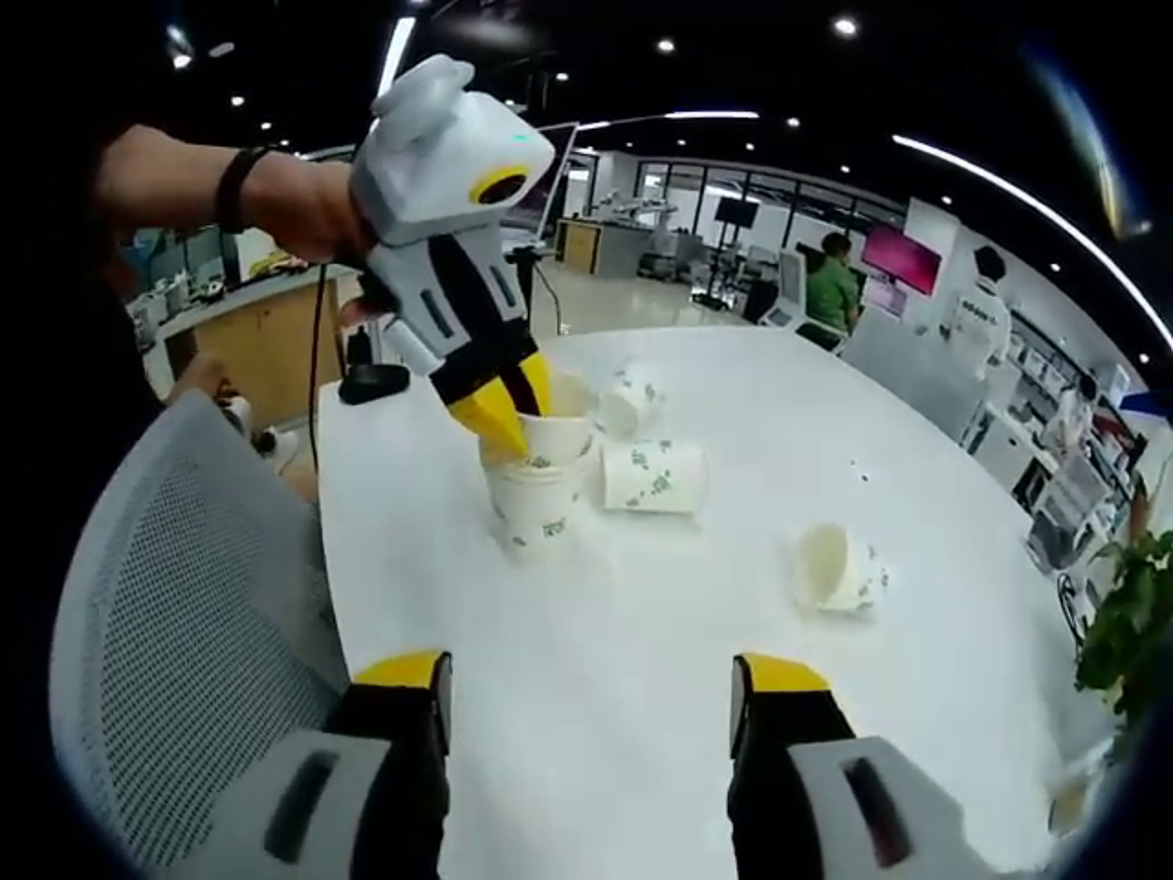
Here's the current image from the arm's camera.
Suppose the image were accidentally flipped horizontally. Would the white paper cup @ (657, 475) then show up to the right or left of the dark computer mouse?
left
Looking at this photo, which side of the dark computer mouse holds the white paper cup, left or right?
right
